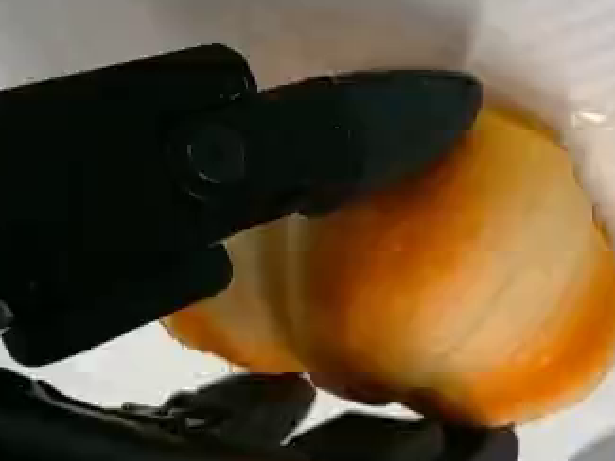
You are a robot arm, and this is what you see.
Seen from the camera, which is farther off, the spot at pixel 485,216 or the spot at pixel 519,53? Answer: spot at pixel 519,53
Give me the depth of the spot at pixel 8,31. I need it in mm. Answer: 168
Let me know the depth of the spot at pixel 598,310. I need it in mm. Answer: 128
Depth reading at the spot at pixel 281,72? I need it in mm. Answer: 152
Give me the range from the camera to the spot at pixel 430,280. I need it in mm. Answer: 109
